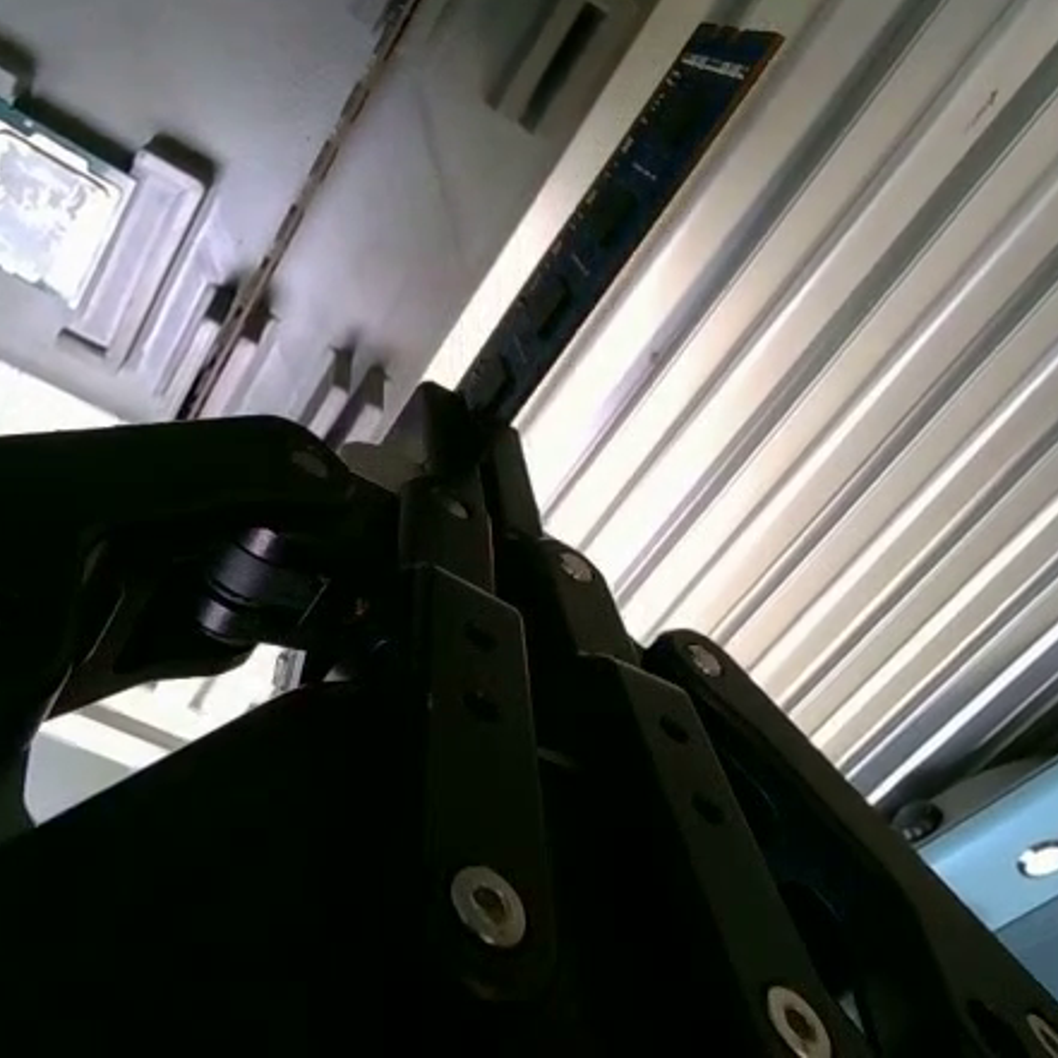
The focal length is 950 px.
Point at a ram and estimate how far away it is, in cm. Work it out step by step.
Location: (639, 171)
Opposite edges: (478, 409), (742, 31)
Size in pixels = √((742 - 478)² + (409 - 31)²) = 461 px
True size ≈ 6.4 cm
Depth = focal length × true size / size in pixels = 950 × 6.4 / 461 = 13.2 cm
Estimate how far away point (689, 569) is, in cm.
30.4
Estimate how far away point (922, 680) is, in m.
0.330
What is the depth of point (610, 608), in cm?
12.0
